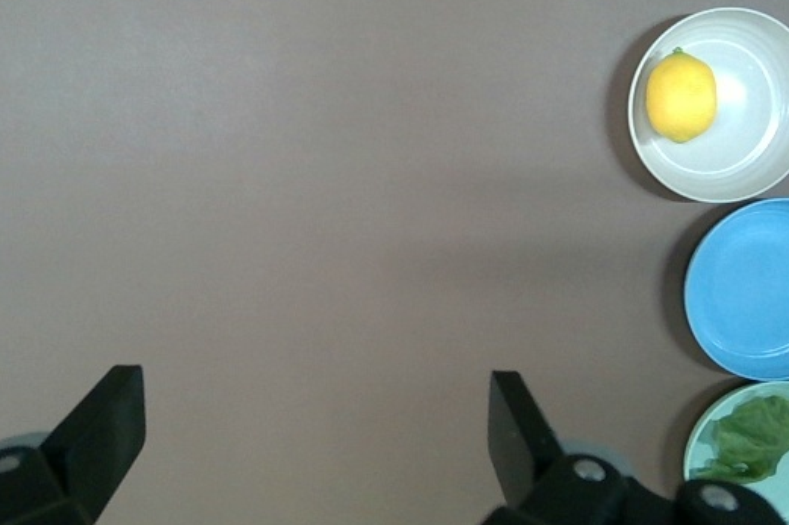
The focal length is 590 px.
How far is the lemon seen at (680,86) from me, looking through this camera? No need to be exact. 22 inches or so.
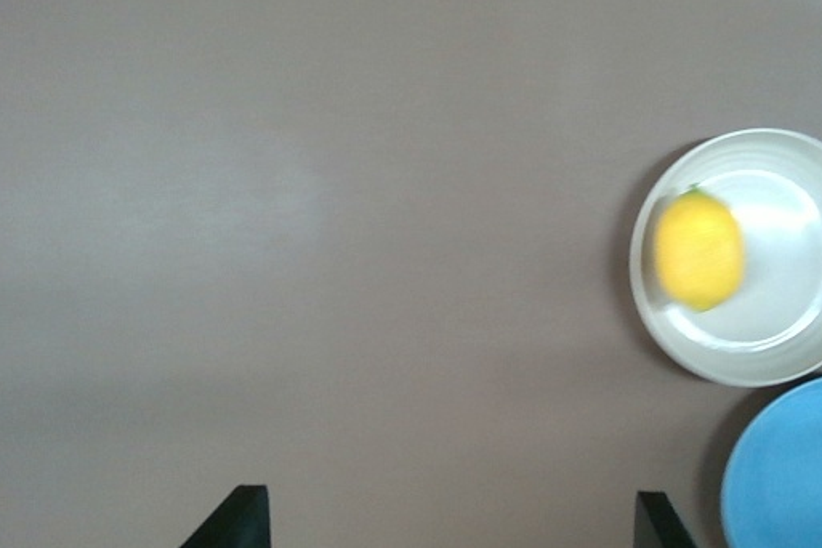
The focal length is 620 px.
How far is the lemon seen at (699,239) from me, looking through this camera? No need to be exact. 17 inches or so.
